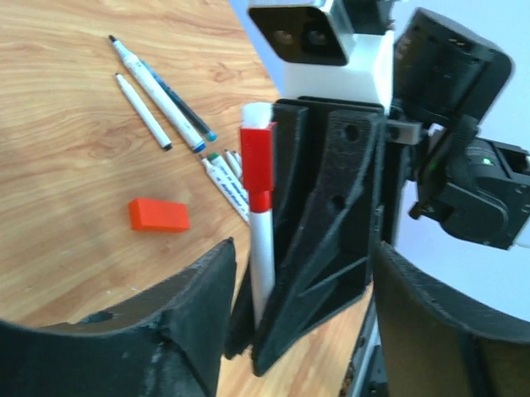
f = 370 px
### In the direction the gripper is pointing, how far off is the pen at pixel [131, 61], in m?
0.255 m.

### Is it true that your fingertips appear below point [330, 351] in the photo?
No.

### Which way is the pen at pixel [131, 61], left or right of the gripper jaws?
Left.

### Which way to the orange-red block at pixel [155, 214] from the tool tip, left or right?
Left.

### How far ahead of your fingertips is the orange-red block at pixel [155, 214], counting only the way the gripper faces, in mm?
107 mm.

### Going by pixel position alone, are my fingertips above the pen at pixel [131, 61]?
No.

